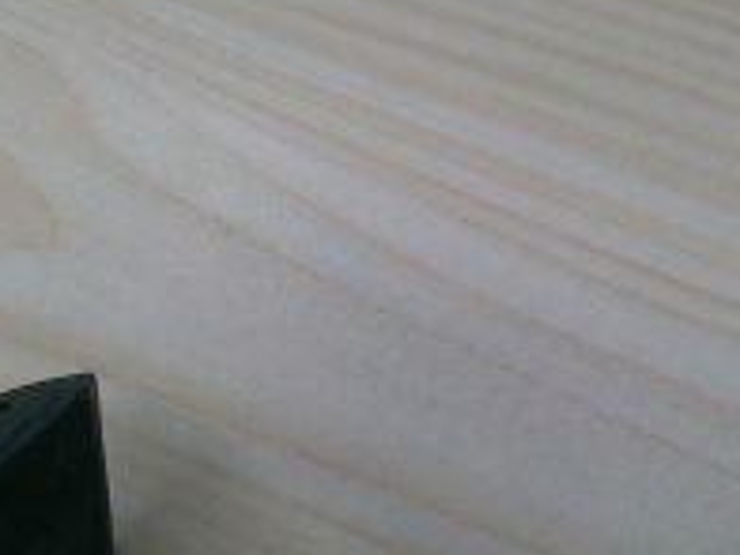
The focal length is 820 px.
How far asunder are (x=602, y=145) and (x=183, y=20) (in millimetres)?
72

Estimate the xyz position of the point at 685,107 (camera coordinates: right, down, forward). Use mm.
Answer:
(49, -27, 128)

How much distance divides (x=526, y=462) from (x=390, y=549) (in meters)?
0.020

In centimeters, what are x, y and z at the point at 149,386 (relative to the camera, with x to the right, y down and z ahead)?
(-2.9, 1.4, 10.9)

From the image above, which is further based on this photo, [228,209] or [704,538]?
[228,209]

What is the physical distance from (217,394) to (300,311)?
16mm

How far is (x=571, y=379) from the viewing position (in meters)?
0.106

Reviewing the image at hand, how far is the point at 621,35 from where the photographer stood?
5.37 inches

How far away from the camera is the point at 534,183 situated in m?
0.122

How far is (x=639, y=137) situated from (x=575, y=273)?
27mm

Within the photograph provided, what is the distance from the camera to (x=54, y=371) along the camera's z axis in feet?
0.363

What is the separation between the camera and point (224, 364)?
11.0 centimetres

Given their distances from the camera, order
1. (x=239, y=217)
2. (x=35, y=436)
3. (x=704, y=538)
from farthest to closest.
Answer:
(x=239, y=217) → (x=704, y=538) → (x=35, y=436)

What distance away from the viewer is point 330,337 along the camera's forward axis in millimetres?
111

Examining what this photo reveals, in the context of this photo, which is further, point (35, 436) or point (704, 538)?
point (704, 538)

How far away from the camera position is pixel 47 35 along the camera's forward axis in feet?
0.465

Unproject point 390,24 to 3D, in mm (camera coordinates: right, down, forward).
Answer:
(4, -42, 140)

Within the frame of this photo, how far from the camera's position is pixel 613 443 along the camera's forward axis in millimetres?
101

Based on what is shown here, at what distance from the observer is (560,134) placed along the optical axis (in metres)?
0.126

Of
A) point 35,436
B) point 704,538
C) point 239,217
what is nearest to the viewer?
point 35,436

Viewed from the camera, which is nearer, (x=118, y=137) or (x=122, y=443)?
(x=122, y=443)

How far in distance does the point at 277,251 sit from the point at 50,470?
5.0 cm

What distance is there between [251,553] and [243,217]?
4.8 centimetres
